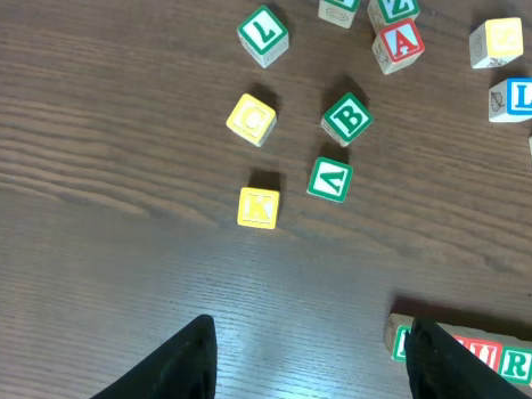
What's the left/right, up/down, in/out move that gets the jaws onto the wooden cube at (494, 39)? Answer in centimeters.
right: 15.1 cm; up: 6.2 cm; forward: 25.6 cm
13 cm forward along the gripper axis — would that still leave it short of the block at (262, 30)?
yes
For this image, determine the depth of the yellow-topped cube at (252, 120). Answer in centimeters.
29.2 cm
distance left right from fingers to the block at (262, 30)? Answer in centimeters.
left: 3.6 cm
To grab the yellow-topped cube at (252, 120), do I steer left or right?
left
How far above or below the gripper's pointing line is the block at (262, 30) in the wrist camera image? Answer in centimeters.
up: 6.8 cm
